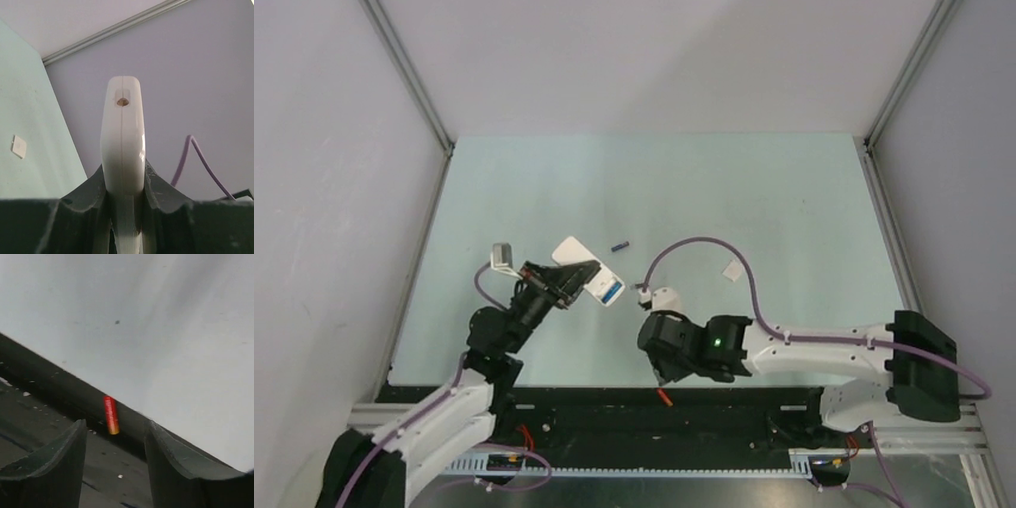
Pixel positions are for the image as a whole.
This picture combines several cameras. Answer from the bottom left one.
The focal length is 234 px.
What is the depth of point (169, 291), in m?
0.185
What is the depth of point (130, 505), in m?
0.260
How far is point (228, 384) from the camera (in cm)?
20.3
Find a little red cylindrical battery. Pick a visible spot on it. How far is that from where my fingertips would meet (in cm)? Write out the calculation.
Where the fingertips would meet: pixel (115, 425), depth ≈ 14.9 cm
Little red cylindrical battery: pixel (111, 414), depth ≈ 23.3 cm
Forward = object depth - fingertip depth = 23.3 - 14.9 = 8.4 cm
Right of the fingertips ≈ -0.5 cm
Down from the fingertips ≈ -0.1 cm
Distance = √(forward² + right² + down²) = √(8.4² + (-0.5)² + (-0.1)²) = 8.4 cm
